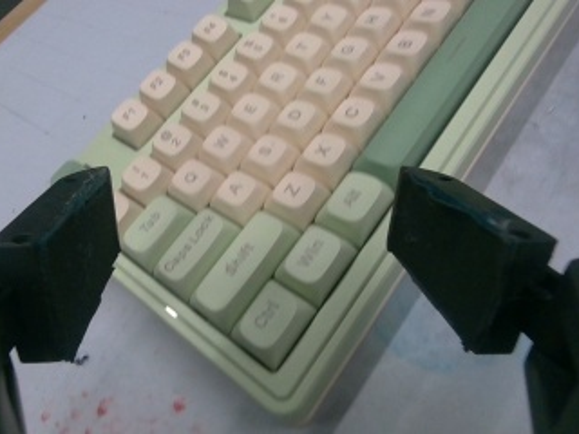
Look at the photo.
Someone meant to say 'the right one' of the green space bar and the Ctrl key seen at 277,317, as the camera sees them, but said 'the left one' by mistake. Which did they intend, the green space bar or the Ctrl key seen at 277,317? the green space bar
In standard pixel coordinates, does the Ctrl key seen at 277,317 have a larger x-coordinate than the green space bar? no
Which of the green space bar or the Ctrl key seen at 277,317 sits with a smaller gap to the image's upper border? the green space bar
